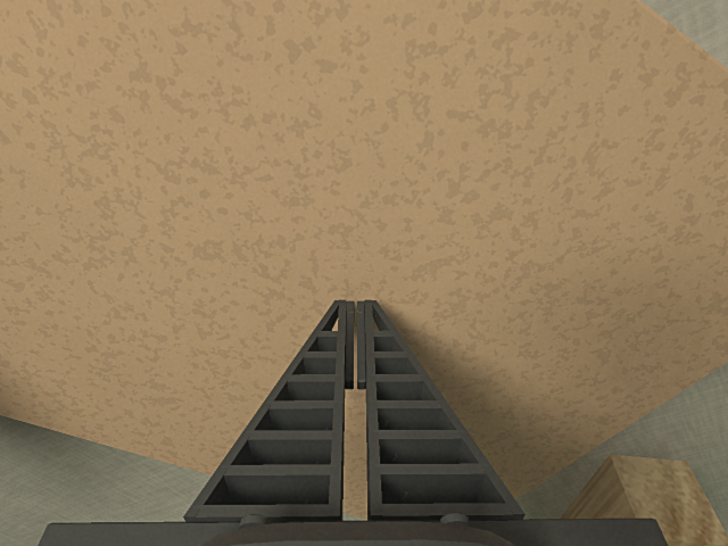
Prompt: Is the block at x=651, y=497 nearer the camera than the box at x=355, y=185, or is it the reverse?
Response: Comparing the block at x=651, y=497 with the box at x=355, y=185, the nearer to the camera is the box.

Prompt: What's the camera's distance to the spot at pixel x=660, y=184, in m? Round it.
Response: The camera sees the spot at pixel x=660, y=184 at a depth of 0.13m.

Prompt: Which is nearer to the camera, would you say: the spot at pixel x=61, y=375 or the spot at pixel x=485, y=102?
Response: Comparing how far the spot at pixel x=61, y=375 and the spot at pixel x=485, y=102 are from the camera, the nearer is the spot at pixel x=485, y=102.

